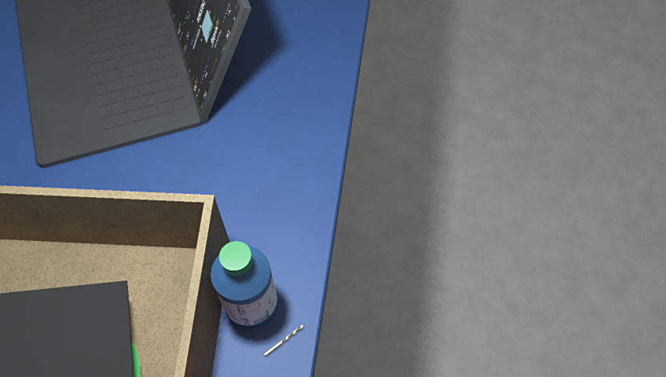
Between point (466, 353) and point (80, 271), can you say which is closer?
point (80, 271)

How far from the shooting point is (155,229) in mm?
753

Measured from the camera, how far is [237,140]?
869mm

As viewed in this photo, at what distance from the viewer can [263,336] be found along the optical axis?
742mm

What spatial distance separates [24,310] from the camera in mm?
676

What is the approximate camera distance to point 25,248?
2.607 feet

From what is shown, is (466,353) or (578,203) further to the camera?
(578,203)

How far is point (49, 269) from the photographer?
0.781 m

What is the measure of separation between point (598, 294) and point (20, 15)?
140.5 cm

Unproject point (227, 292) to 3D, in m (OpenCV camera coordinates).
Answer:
(-0.103, 0.102, 0.664)

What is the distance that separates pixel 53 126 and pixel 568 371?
1.259 m

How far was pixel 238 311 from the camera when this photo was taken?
0.695 m

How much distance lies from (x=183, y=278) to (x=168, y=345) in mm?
78

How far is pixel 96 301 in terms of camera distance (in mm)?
696

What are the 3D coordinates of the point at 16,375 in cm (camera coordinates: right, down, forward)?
(-29.8, 17.6, 63.9)

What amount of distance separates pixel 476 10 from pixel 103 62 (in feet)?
4.907

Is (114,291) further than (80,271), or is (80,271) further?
(80,271)
